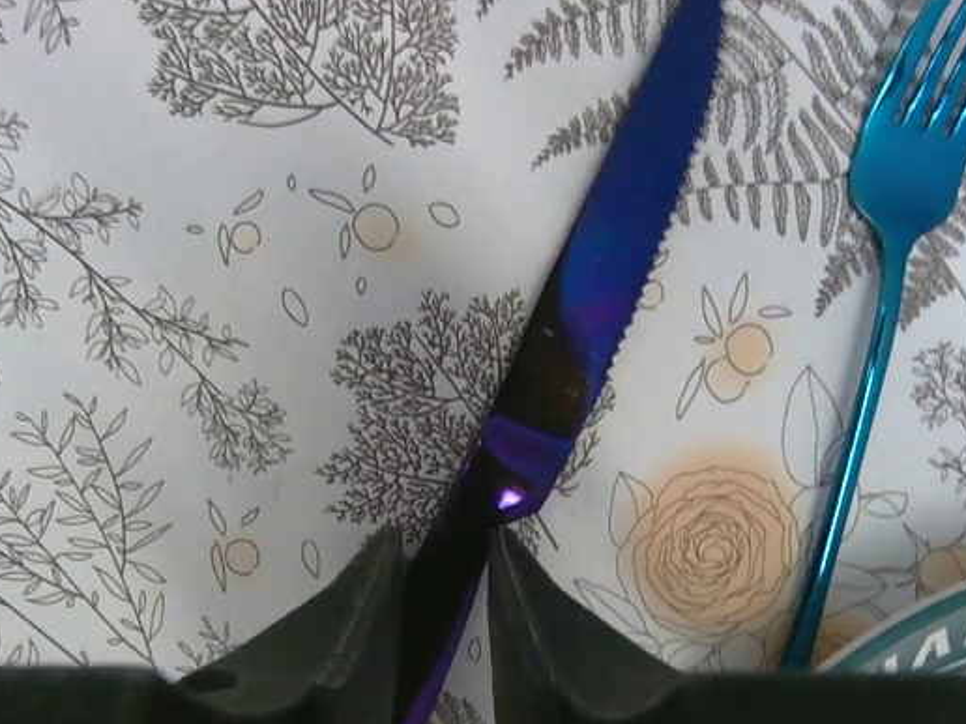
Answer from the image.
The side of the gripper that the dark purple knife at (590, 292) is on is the right.
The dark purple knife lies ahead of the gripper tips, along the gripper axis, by 3.9 cm.
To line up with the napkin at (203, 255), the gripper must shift left.
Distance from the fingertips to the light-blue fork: 13.0 cm.
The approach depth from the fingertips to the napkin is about 4.0 cm.
